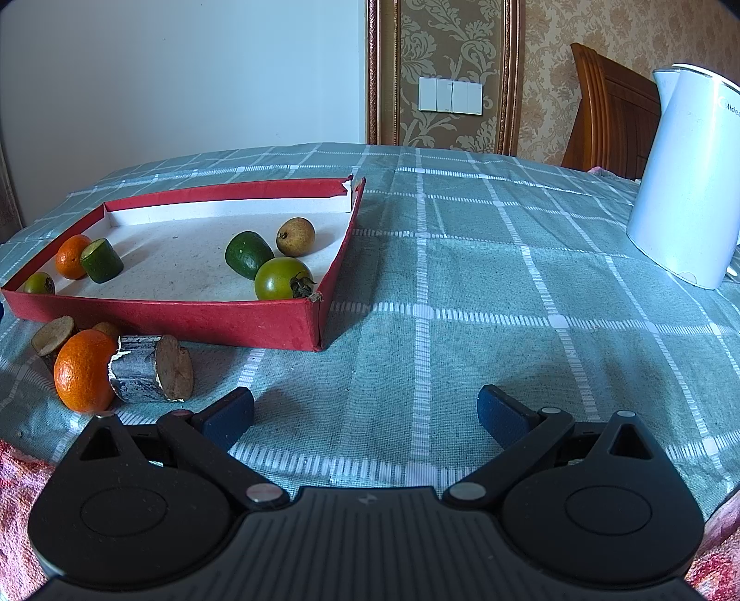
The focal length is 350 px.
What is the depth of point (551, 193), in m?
0.41
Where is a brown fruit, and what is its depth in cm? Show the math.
Pixel: (296, 234)
Edges: (276, 237), (314, 237)
Size in pixels = 314 - 276 = 38 px
Physical size ≈ 2.8 cm
Depth = focal length · physical size / size in pixels = 350 · 2.8 / 38 = 25.8 cm
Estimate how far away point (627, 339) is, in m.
0.19
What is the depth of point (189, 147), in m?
0.79
